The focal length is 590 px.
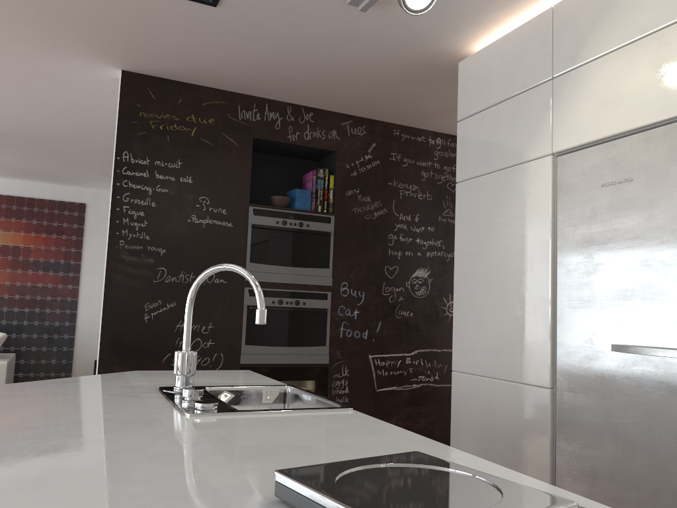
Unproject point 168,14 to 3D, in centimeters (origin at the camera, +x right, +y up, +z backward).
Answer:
(-79, 111, -272)

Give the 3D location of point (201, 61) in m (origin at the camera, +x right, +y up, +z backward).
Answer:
(-0.75, 1.06, -3.22)

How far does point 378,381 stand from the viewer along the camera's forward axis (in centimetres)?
394

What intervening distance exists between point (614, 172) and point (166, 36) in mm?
2183

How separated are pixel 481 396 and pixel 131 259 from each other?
2043 millimetres

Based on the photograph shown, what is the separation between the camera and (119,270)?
10.8ft

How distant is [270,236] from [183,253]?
1.79ft

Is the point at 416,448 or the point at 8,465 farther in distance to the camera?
the point at 416,448

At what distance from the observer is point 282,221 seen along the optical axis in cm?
372

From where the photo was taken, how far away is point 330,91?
3.59 meters

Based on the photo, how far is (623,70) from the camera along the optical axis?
205cm

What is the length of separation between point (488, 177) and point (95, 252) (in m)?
5.60

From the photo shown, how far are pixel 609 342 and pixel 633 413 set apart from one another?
0.24 meters

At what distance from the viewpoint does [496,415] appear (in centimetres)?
250

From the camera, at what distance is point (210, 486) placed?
0.88m

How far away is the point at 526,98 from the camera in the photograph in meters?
2.48

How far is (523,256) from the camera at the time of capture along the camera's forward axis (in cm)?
242

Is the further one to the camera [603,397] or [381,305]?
[381,305]

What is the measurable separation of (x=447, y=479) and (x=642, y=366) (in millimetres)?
1374

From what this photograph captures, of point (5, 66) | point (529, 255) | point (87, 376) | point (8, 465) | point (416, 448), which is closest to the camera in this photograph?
point (8, 465)

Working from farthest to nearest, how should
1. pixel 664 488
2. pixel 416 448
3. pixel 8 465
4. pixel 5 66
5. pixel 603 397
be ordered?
1. pixel 5 66
2. pixel 603 397
3. pixel 664 488
4. pixel 416 448
5. pixel 8 465

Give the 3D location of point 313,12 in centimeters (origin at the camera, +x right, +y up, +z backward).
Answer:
(-11, 109, -264)

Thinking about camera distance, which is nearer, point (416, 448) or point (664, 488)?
point (416, 448)
